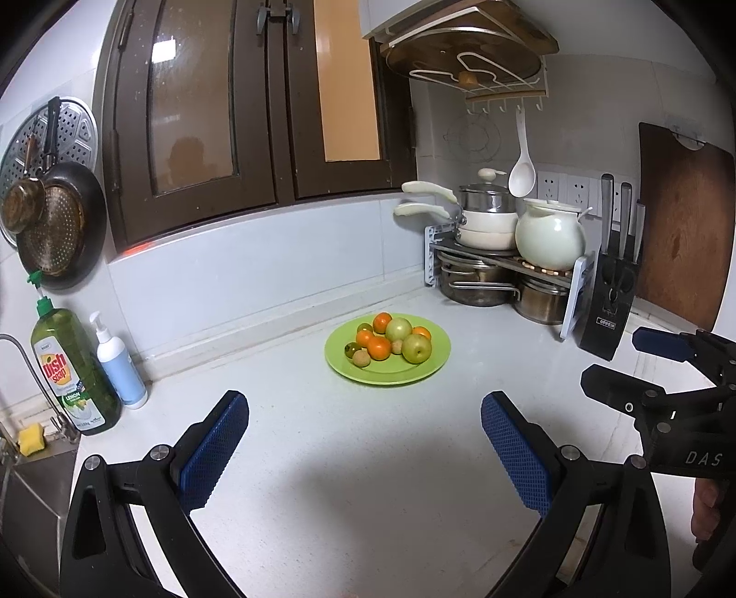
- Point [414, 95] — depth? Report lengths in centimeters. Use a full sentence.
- The estimated depth of point [414, 95] from the camera is 60.0 cm.
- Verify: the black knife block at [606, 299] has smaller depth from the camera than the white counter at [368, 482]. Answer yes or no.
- no
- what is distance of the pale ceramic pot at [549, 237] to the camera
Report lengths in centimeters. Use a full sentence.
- The distance between the lens and the pale ceramic pot at [549, 237] is 42.2 cm.
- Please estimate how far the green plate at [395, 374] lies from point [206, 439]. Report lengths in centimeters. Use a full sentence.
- A string stretched from the green plate at [395, 374] to point [206, 439] would measure 36.6 cm.
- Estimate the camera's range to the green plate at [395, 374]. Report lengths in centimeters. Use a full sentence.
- The distance between the lens and the green plate at [395, 374] is 42.3 cm.
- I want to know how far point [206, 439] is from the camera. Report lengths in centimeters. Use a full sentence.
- Point [206, 439] lies at roughly 7.4 cm from the camera.
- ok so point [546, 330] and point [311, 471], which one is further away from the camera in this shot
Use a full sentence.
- Of point [546, 330] and point [311, 471], the more remote from the camera is point [546, 330].
